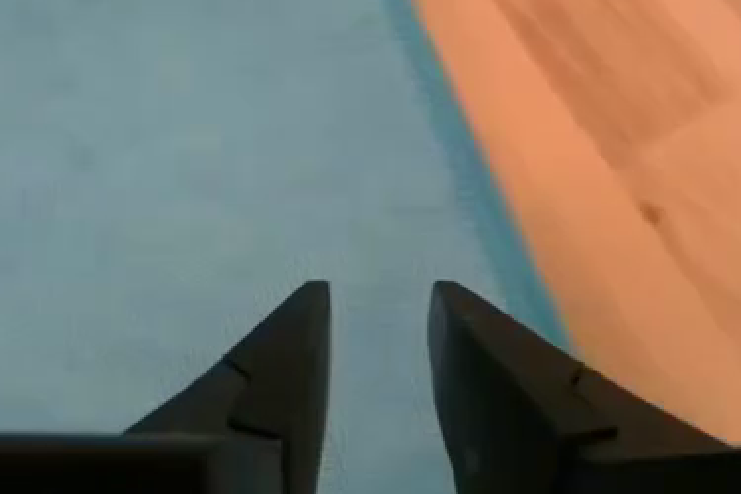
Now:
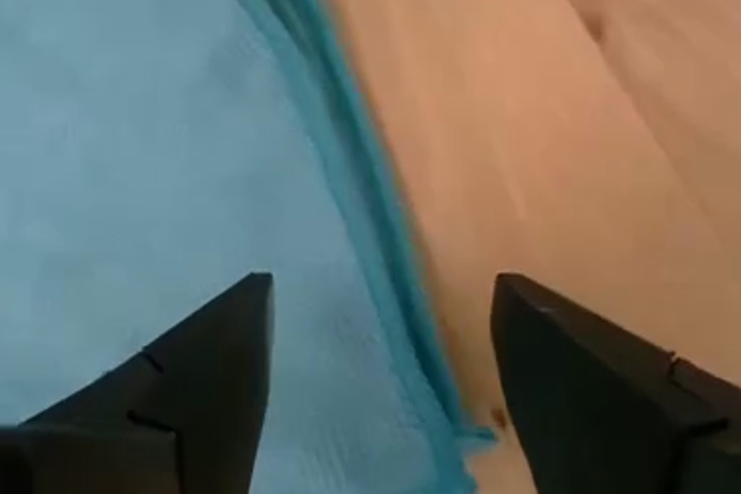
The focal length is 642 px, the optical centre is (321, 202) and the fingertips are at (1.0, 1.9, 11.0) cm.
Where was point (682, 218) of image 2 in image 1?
[727, 366]
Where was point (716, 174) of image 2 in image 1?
out of view
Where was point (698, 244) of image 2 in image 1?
out of view
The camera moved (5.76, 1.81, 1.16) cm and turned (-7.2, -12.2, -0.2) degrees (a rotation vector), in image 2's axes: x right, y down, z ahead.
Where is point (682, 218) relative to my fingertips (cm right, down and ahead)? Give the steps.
In image 1: (727, 366)
Lens distortion: small
Corrected for the turn = (727, 366) rotated by (7.2, 12.2, 0.2) degrees = (936, 306)
Parallax in x = 936 − 682 = 254 px
Pixels from centre = 936 − 321 = 615 px
Depth = (focal length × move right − pixels from centre × move ahead) / parallax = (642 × 5.76 − 615 × 1.16) / 254 = (3697.92 − 713.4) / 254 = 2984.52 / 254 = 11.8 cm
Right of the camera = (x − centre x) × depth / focal length = (682 − 321) × 11.8 / 642 = 6.6 cm
Down from the camera = (y − centre y) × depth / focal length = (218 − 202) × 11.8 / 642 = 0.3 cm
Offset = (right, down, depth) − fingertips = (6.6, 0.3, 11.8) − (1.0, 1.9, 11.0) = (5.6, -1.6, 0.8) cm
Between the fingers? no
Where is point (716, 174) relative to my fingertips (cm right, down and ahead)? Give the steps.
In image 1: out of view, so can't triangulate
Depth by eye ≈ 11.2 cm
Right of the camera = (x − centre x) × depth / focal length = (716 − 321) × 11.2 / 642 = 6.9 cm
Down from the camera = (y − centre y) × depth / focal length = (174 − 202) × 11.2 / 642 = -0.5 cm
Offset = (right, down, depth) − fingertips = (6.9, -0.5, 11.2) − (1.0, 1.9, 11.0) = (5.9, -2.4, 0.2) cm
Between the fingers? no
